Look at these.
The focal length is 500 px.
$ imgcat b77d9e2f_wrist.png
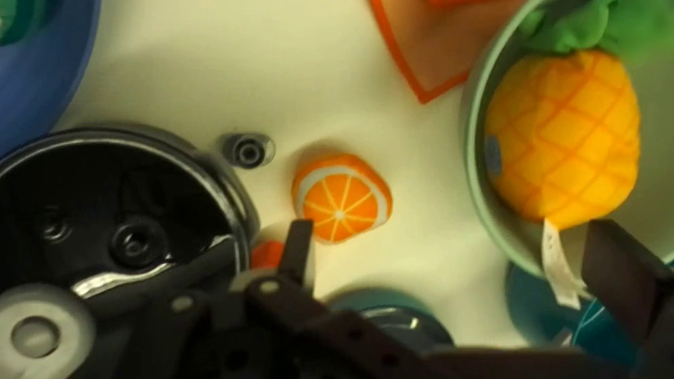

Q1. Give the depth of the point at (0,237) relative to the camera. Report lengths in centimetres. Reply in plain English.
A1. Close to 20.4 cm.

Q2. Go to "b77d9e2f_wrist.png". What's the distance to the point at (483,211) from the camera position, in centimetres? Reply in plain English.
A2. Close to 25.4 cm.

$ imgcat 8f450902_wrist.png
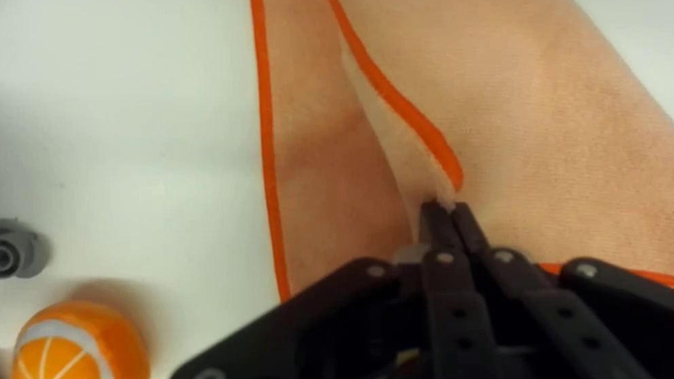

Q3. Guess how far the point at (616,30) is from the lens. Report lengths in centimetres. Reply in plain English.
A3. The point at (616,30) sits about 23.1 cm away.

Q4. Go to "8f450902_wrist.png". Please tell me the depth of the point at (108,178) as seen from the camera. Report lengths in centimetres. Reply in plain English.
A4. That's 24.0 cm.

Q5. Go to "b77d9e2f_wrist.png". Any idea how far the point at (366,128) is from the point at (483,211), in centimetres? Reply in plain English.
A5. That's roughly 9.6 cm.

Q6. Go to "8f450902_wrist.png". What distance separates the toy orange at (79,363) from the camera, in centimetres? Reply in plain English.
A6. That's 21.4 cm.

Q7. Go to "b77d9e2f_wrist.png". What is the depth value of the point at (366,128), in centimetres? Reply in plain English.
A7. The camera is 31.5 cm from the point at (366,128).

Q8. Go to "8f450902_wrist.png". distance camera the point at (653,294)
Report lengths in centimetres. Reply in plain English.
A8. 10.9 cm, roughly.

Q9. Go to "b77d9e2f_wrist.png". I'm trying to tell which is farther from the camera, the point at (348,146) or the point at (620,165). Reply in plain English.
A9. The point at (348,146) is more distant.

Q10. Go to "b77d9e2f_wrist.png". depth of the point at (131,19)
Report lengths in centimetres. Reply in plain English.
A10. 27.2 cm, roughly.

